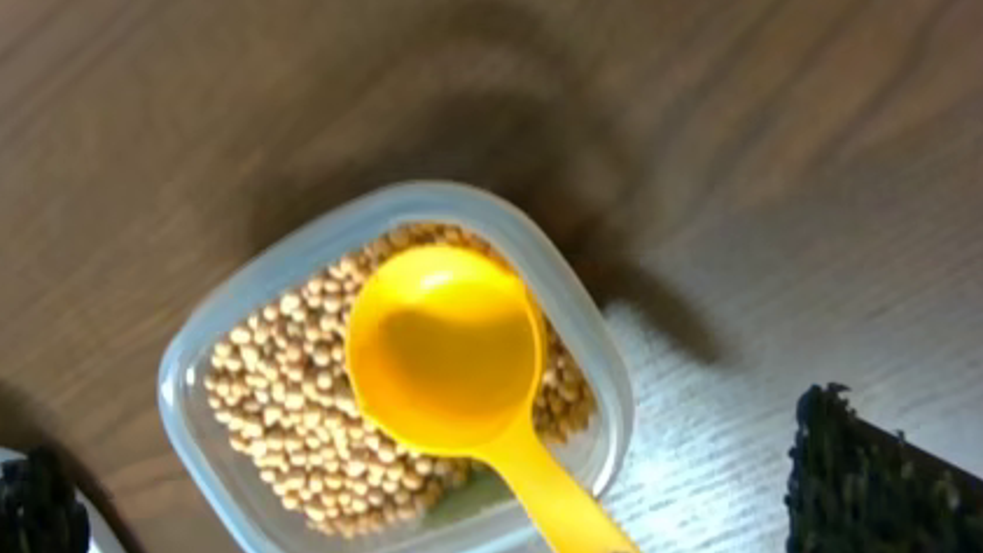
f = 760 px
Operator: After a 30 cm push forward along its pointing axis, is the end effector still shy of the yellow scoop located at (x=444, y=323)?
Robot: no
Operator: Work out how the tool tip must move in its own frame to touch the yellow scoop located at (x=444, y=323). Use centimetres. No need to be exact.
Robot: right 1, down 6, forward 14
